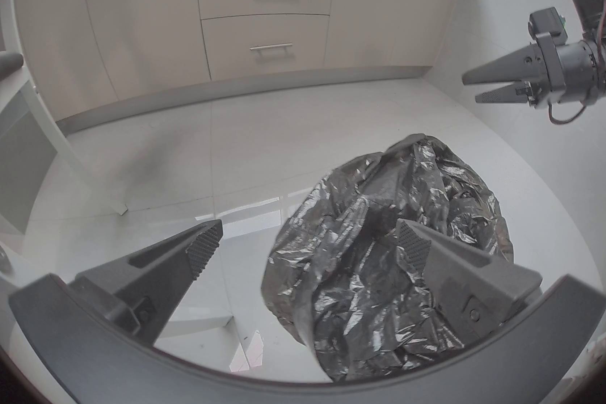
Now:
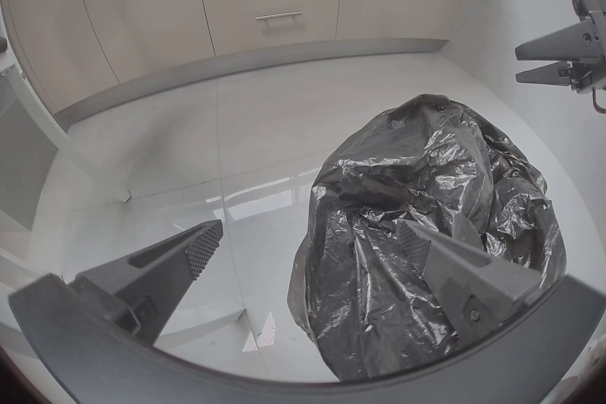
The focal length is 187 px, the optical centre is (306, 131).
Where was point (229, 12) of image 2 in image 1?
[226, 41]
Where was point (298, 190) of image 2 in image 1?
[287, 210]
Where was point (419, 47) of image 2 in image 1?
[404, 73]
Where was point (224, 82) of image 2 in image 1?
[219, 105]
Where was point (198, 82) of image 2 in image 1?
[194, 104]
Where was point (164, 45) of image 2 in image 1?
[164, 67]
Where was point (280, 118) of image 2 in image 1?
[269, 142]
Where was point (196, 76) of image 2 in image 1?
[192, 98]
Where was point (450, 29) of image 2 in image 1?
[433, 56]
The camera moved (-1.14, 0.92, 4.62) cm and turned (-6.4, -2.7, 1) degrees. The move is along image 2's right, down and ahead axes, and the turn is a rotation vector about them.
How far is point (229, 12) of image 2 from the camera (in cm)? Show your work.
Same point in image 1: (226, 41)
Lens distortion: too large to triangulate
Estimated depth: about 49.9 cm
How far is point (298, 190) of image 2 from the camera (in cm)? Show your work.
Same point in image 1: (287, 210)
Lens distortion: small
Without the rotation = (287, 210) rotated by (6.4, 2.7, -1) degrees = (298, 186)
Parallax in y = 186 - 190 = -4 px, too small to triangulate
Estimated depth: about 39.1 cm
